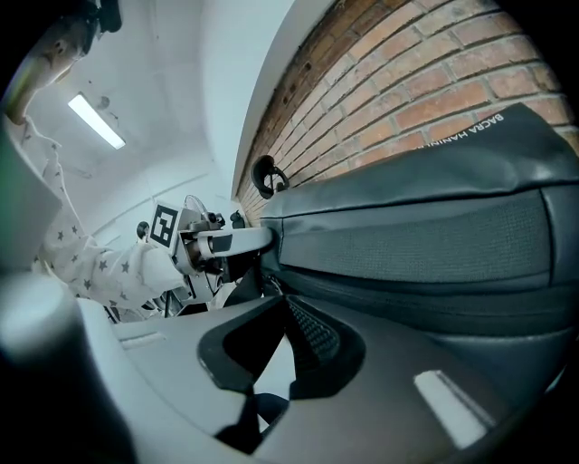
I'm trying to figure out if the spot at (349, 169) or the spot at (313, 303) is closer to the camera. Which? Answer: spot at (313, 303)
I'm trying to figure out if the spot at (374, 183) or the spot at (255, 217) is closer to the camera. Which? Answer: spot at (374, 183)
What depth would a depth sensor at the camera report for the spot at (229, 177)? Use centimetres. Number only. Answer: 156
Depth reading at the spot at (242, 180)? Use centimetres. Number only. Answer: 167
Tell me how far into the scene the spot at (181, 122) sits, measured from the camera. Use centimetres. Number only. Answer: 168
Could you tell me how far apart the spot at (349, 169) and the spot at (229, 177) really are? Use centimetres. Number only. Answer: 156
